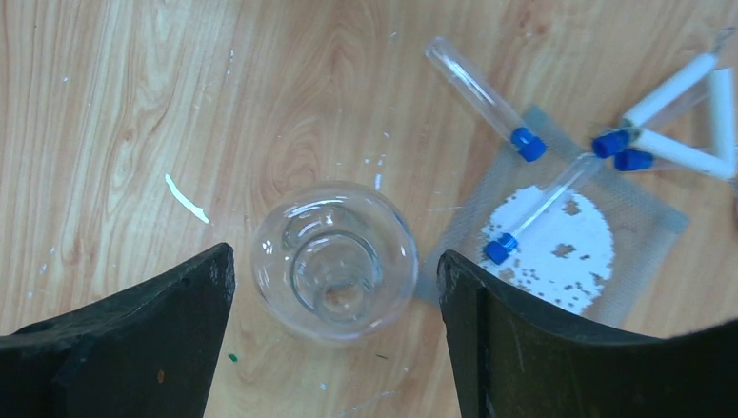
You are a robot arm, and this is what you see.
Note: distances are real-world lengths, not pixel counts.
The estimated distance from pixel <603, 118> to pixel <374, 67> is 14 cm.
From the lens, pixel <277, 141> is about 22 cm away.
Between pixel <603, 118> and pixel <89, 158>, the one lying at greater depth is pixel <603, 118>.
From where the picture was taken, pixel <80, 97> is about 20 cm away.
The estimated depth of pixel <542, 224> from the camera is 25 cm.
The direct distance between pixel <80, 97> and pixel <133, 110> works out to 3 cm.
